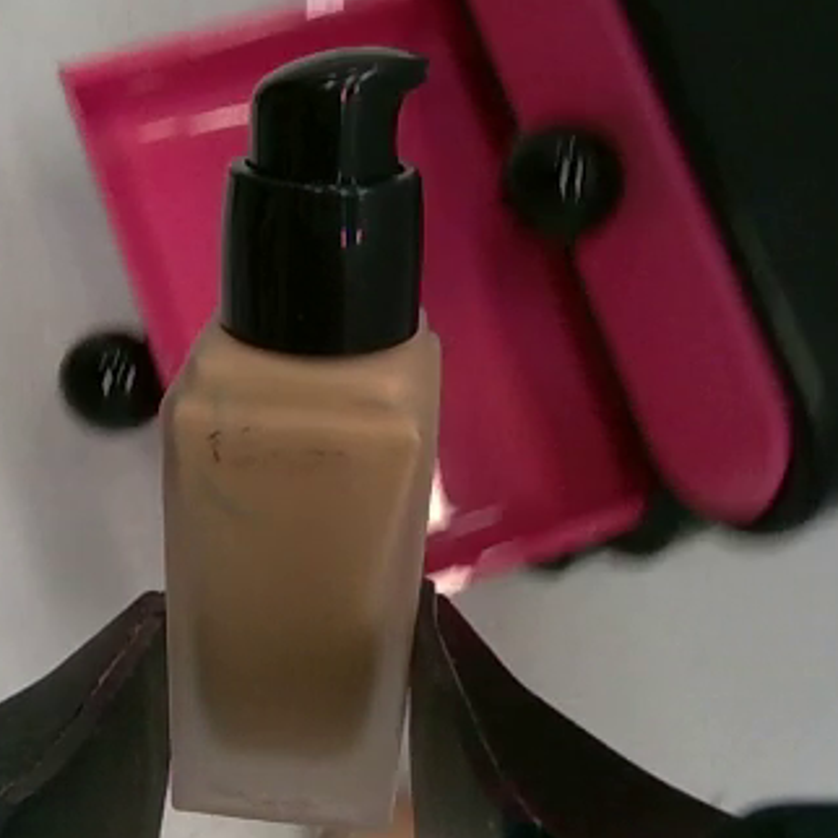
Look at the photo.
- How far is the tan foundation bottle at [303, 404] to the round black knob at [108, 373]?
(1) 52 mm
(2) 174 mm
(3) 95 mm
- (2) 174 mm
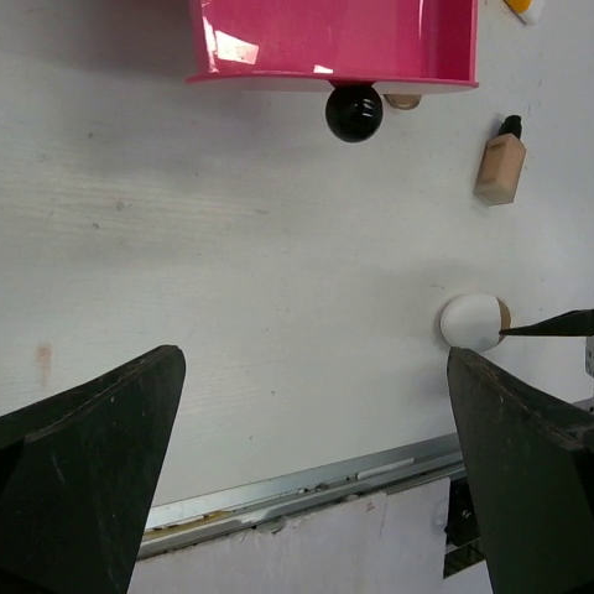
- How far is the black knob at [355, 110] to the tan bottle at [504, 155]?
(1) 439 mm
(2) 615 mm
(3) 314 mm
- (3) 314 mm
